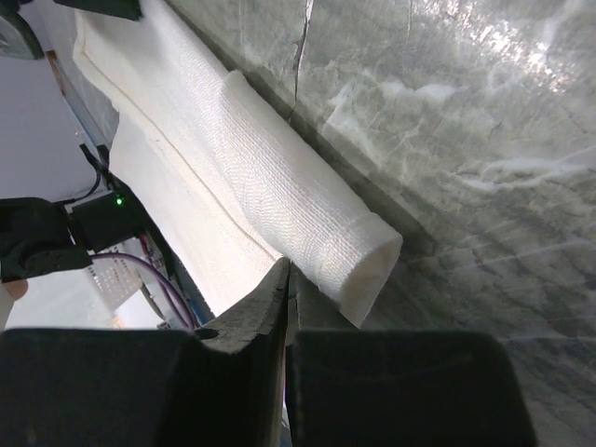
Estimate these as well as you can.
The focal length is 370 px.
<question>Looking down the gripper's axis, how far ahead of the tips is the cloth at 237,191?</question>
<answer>Around 1.0 centimetres</answer>
